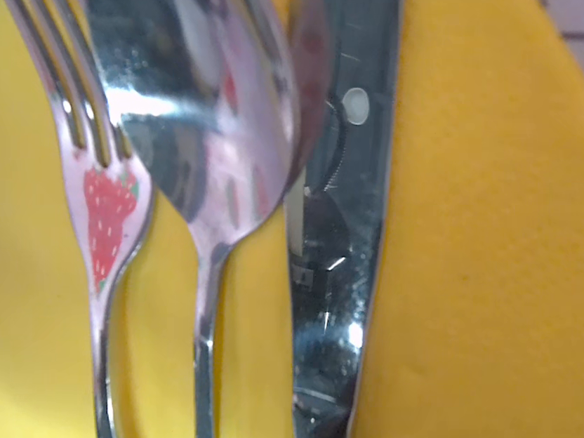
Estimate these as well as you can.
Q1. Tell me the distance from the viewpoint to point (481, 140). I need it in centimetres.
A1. 6.1cm

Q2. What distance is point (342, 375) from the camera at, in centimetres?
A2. 7.9cm

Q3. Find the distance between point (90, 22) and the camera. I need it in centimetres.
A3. 7.0cm

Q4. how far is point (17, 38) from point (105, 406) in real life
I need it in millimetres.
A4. 73mm

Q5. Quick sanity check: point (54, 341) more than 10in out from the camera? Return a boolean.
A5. False

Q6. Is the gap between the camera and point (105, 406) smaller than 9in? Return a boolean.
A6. True

